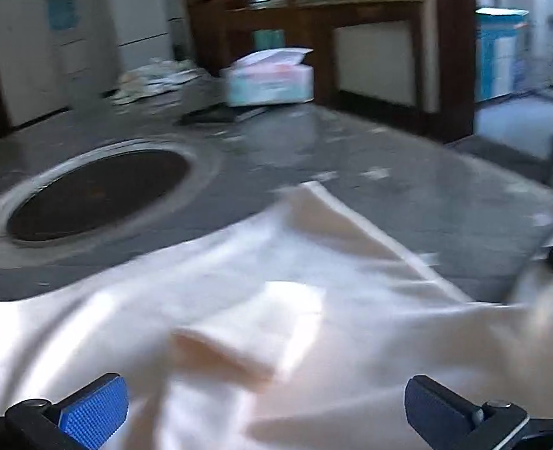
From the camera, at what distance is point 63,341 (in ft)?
0.796

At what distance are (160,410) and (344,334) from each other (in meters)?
0.105

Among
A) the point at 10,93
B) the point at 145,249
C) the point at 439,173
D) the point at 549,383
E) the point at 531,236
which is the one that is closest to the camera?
the point at 549,383

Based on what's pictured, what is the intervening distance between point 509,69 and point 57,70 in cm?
393.1

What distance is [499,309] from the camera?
0.207m

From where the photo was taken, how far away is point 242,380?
20.1 cm

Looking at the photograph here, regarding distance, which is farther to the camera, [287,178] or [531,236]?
[287,178]

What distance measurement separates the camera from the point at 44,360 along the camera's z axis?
22.8 cm

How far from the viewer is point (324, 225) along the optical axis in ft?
1.035

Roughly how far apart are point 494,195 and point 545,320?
0.172m

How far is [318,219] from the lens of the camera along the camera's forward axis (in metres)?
0.320

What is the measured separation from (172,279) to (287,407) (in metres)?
0.133

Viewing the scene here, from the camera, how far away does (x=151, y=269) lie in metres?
0.301

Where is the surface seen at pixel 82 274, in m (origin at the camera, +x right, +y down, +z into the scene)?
(-0.155, 0.037, 0.324)

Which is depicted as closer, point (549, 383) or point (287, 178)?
point (549, 383)

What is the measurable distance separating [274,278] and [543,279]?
6.98 inches

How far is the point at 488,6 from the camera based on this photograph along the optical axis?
9.338ft

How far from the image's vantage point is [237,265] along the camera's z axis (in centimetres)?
29.5

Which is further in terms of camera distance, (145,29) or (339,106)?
(145,29)

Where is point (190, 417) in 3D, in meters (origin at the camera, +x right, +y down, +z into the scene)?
(-0.041, 0.091, 0.190)

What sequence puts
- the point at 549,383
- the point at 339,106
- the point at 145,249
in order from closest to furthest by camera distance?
1. the point at 549,383
2. the point at 145,249
3. the point at 339,106

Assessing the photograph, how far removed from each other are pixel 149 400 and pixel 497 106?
3196 millimetres

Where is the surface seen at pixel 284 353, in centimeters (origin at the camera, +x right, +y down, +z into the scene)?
(0.4, 6.4, 21.1)
